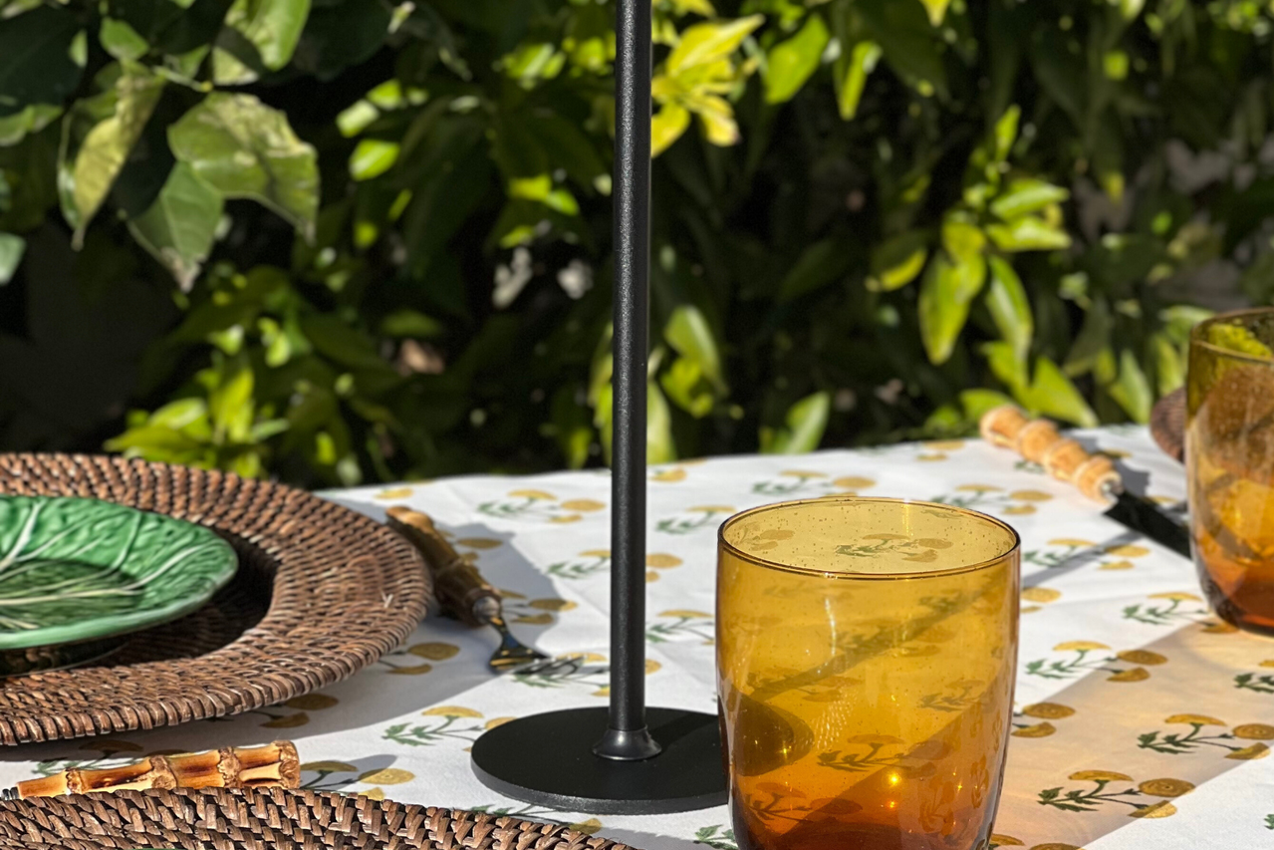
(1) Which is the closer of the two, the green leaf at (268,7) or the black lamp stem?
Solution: the black lamp stem
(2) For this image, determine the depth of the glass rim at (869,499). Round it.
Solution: 90 cm
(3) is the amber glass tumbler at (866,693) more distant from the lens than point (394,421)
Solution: no
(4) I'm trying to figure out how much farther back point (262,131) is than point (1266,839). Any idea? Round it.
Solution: 61 cm
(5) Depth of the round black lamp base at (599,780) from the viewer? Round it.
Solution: 93 cm
